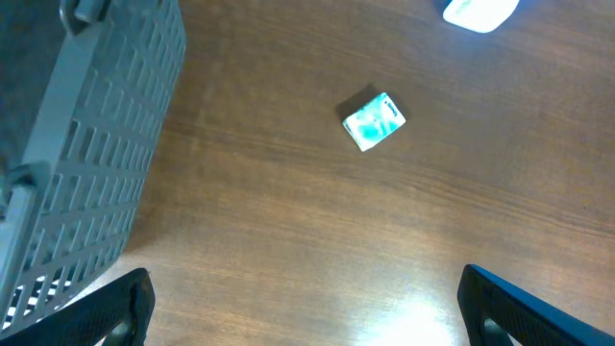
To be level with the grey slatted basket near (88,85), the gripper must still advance 0.15 metres.
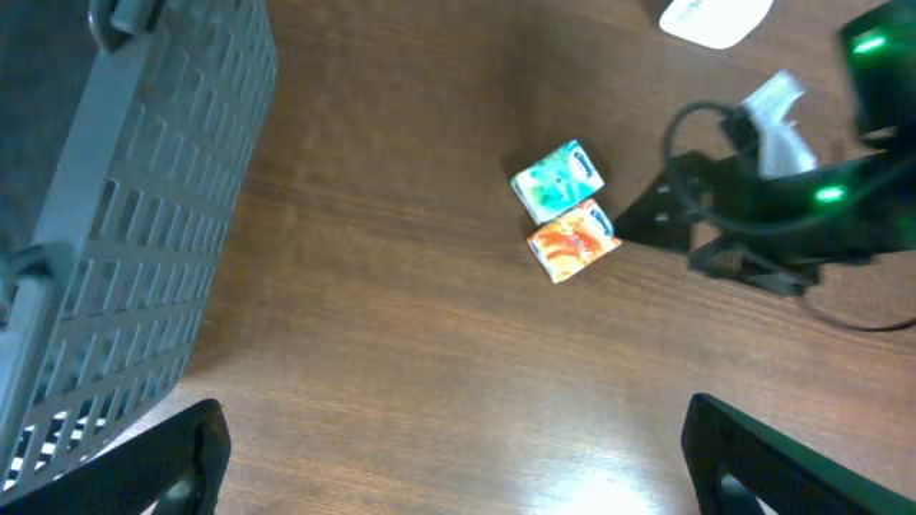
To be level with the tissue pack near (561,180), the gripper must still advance 0.37 metres.
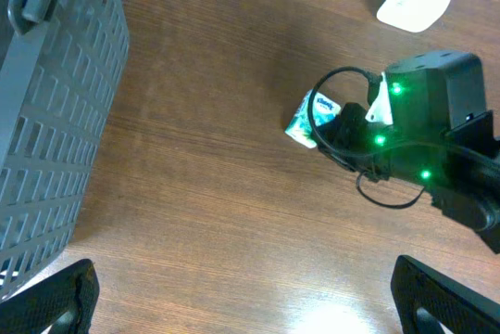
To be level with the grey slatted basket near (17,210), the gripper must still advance 0.13 metres.
